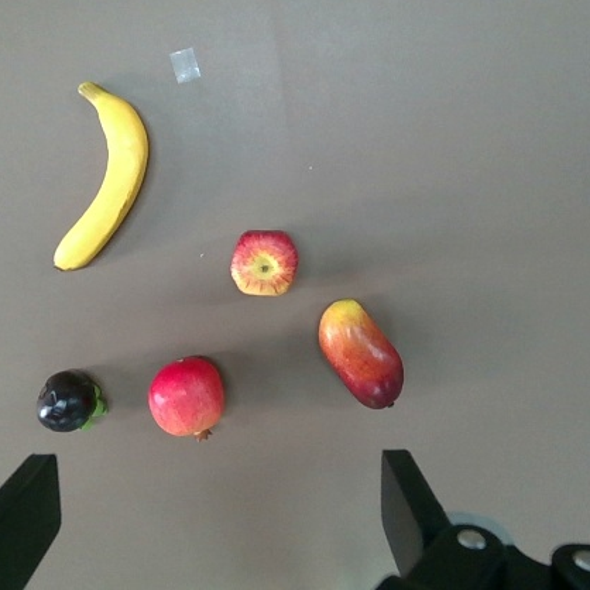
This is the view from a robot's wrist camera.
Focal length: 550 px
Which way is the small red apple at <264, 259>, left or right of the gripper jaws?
right

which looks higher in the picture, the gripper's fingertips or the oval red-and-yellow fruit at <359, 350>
the oval red-and-yellow fruit at <359, 350>

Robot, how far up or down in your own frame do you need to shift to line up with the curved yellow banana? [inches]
2.2 inches up

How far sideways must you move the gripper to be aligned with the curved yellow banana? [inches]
6.1 inches left

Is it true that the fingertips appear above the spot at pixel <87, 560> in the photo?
yes

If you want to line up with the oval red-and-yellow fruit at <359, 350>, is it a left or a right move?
right

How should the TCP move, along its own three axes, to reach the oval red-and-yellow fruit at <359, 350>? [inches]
4.3 inches right; 2.5 inches down; 14.7 inches forward

